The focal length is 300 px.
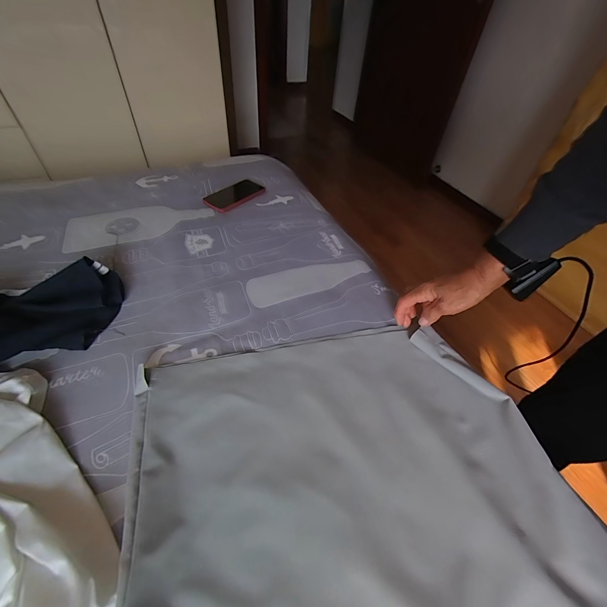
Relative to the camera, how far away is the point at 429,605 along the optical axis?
0.942ft

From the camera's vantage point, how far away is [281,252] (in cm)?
64.1

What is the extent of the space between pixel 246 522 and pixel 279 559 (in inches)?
1.97

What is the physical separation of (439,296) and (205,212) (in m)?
0.564

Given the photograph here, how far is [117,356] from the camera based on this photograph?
0.459 meters

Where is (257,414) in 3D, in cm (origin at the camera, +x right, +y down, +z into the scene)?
(-6.5, 15.7, 41.6)

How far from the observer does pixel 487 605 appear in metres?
0.288

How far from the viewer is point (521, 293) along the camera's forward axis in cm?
43.0

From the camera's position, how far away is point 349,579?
30.2cm

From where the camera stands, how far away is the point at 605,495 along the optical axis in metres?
0.806

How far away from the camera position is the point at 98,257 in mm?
594

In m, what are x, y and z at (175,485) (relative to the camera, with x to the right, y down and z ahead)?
(-0.150, 0.213, 0.347)

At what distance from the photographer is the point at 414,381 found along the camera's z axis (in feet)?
1.488

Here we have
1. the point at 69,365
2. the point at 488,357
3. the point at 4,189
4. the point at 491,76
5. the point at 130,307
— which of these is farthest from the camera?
the point at 491,76

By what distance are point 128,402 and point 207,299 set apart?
0.209 metres

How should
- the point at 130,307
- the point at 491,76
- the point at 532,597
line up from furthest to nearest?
the point at 491,76
the point at 130,307
the point at 532,597

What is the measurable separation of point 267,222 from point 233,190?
178mm

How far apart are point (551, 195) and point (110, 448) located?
0.634 m

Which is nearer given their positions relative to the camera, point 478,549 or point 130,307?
point 478,549

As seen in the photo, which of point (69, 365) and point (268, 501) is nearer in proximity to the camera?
point (268, 501)

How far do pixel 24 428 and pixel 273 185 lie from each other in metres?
0.707

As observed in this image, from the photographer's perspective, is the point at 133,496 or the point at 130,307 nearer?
the point at 133,496

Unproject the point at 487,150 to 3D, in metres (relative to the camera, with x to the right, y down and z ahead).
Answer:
(1.011, -0.843, 1.628)
